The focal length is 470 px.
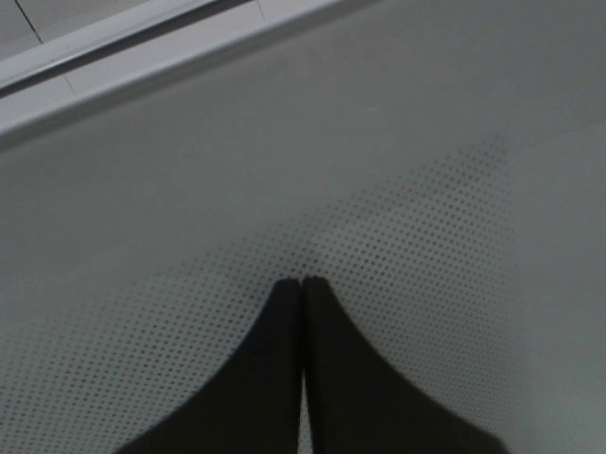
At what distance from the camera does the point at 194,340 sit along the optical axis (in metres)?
0.125

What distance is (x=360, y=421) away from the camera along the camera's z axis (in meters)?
0.062

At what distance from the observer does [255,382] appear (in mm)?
74

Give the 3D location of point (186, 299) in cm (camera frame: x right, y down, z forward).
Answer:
(-3.0, 2.4, 12.3)

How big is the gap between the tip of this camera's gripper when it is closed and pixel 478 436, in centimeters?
6.7

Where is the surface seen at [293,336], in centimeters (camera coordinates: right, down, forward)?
(-0.2, 2.5, 9.1)

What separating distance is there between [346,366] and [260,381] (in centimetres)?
1.5

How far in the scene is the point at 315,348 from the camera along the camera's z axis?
8.6cm

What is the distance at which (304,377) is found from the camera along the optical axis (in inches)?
4.24

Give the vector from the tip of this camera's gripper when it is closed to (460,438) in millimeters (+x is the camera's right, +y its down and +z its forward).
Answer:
(19, -4, -64)

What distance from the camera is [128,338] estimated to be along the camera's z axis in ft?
0.402

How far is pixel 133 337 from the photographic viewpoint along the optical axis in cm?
12.3

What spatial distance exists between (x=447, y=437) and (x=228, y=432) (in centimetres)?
2.7

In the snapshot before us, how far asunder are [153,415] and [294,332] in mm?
60

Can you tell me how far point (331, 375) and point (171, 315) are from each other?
6.1 centimetres

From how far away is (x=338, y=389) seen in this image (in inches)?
2.82

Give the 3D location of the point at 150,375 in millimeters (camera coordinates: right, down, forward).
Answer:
(-40, 45, 125)

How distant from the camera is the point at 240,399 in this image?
0.228 ft

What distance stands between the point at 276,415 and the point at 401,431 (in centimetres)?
1.7

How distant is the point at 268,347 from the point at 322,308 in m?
0.018
